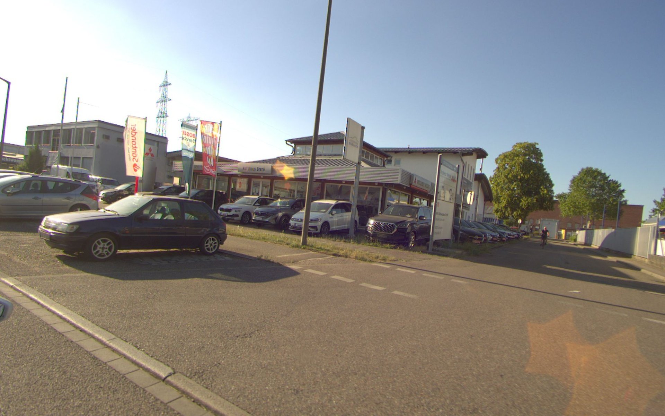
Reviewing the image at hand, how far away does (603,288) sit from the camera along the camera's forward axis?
9521 millimetres

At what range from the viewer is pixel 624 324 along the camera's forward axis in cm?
595

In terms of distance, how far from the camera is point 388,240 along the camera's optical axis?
13499 millimetres

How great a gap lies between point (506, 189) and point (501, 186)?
2.99ft

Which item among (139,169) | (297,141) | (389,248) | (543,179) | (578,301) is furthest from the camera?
(543,179)

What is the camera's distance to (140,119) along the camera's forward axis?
23567 mm

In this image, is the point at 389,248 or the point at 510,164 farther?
the point at 510,164

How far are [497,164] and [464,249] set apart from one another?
168 feet

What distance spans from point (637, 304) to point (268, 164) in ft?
76.2

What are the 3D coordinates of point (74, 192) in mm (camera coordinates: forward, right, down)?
(12153, -9240, -860)

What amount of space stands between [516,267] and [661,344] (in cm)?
745

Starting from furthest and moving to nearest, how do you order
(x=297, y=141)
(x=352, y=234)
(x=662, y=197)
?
(x=662, y=197) > (x=297, y=141) > (x=352, y=234)

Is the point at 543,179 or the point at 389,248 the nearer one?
the point at 389,248

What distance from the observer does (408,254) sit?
11941 millimetres

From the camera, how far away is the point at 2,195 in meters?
10.5

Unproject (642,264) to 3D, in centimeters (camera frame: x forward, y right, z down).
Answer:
(2165, 1953, 285)

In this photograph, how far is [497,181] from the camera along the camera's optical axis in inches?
2345

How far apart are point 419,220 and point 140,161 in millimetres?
19991

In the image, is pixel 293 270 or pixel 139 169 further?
pixel 139 169

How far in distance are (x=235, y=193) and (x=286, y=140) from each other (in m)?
6.87

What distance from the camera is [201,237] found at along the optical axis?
8.32m

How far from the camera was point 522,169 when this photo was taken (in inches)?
2131

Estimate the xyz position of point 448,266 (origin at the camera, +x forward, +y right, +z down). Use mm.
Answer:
(10549, 3536, 1461)
